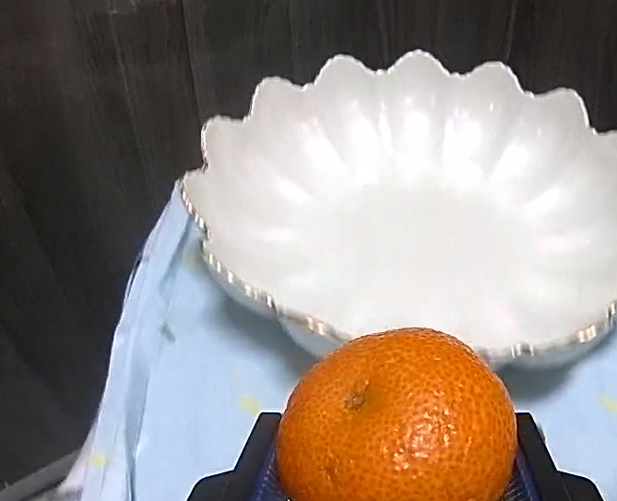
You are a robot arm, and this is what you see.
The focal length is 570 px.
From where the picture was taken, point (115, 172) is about 510 millimeters away.
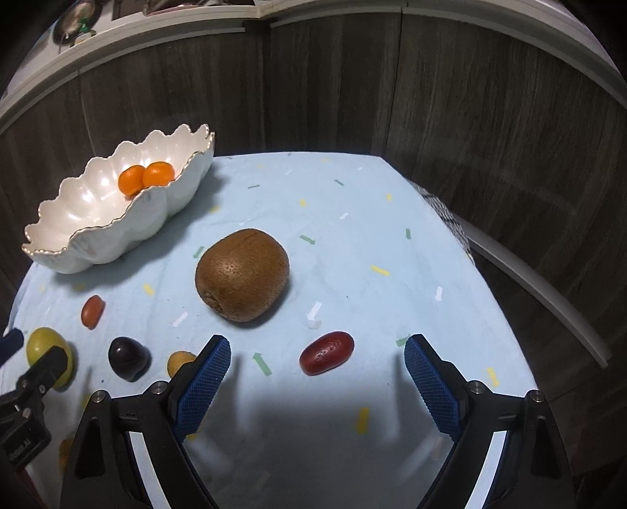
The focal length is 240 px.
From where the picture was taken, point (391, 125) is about 328 millimeters away.
